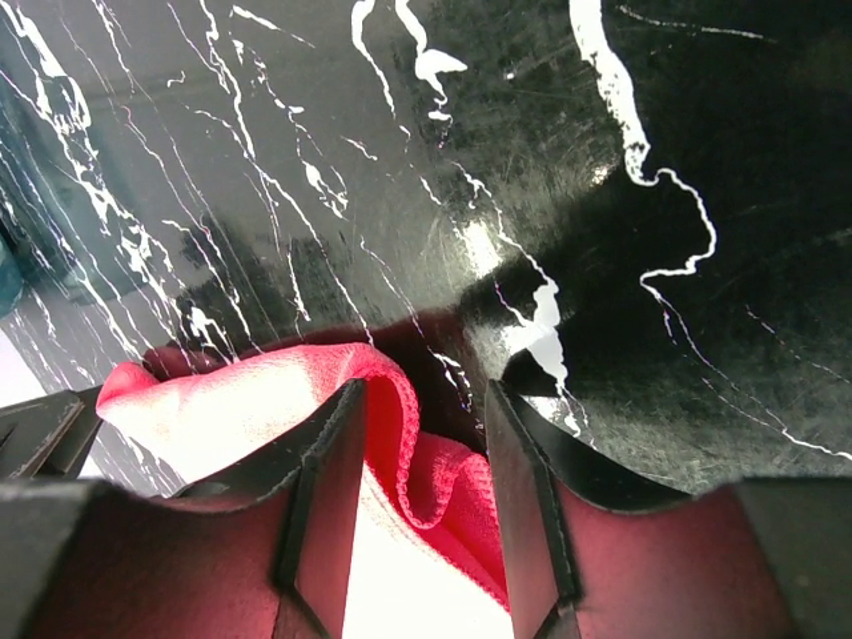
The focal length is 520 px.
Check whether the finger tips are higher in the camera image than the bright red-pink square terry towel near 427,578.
Yep
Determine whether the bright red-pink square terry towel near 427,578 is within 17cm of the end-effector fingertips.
Yep
